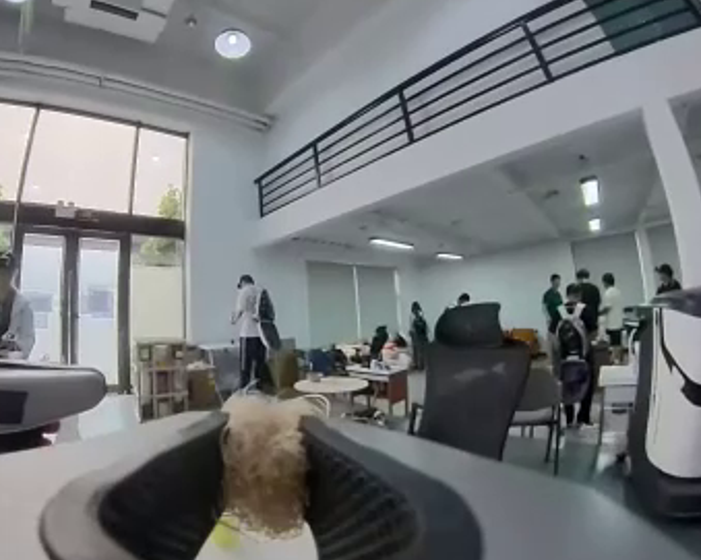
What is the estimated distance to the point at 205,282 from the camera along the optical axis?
443.9 centimetres

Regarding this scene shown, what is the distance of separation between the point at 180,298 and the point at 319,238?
9.655 feet

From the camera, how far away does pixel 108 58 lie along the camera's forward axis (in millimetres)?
3177

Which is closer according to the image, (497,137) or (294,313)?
(497,137)

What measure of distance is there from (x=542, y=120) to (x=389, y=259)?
209.37 inches

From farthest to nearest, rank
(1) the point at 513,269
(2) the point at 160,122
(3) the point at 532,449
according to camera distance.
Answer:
(1) the point at 513,269 > (2) the point at 160,122 > (3) the point at 532,449

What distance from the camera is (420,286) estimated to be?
7.574 metres

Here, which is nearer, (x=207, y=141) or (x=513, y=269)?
(x=207, y=141)

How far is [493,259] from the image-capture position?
6.881 metres

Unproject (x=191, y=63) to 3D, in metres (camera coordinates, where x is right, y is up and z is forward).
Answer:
(-2.636, 3.916, 4.298)

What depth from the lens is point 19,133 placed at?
100.14 inches

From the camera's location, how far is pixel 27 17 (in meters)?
1.784

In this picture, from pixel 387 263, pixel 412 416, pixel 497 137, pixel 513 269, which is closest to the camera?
pixel 412 416

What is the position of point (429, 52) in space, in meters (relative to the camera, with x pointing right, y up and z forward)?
(1.026, 2.552, 3.146)

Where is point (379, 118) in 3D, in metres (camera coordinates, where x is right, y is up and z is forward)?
(0.418, 1.941, 3.590)

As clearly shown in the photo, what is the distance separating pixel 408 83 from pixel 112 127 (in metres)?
4.451

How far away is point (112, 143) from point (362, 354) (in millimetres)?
5963

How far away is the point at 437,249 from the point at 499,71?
376.2cm

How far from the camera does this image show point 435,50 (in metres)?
3.095

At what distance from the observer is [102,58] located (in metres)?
3.105

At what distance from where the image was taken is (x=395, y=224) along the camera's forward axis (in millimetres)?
5272

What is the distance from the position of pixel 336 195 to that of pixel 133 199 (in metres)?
3.099

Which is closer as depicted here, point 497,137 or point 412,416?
point 412,416
